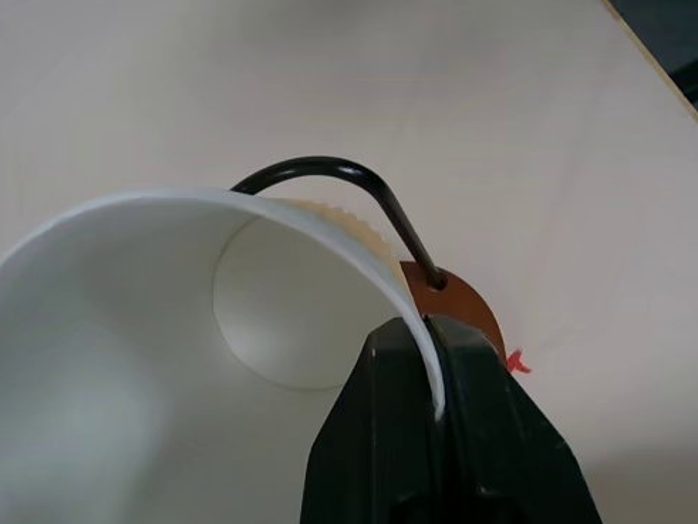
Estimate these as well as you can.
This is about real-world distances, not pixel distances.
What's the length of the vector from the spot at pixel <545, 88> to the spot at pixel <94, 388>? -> 27 centimetres
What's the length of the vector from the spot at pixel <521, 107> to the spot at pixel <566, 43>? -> 4 centimetres
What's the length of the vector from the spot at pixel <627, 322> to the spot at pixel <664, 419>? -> 4 centimetres
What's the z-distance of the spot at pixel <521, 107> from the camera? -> 30 centimetres
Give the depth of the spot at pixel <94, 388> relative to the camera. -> 10 centimetres
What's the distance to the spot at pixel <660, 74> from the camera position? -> 28 centimetres
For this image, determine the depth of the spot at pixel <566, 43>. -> 30 centimetres
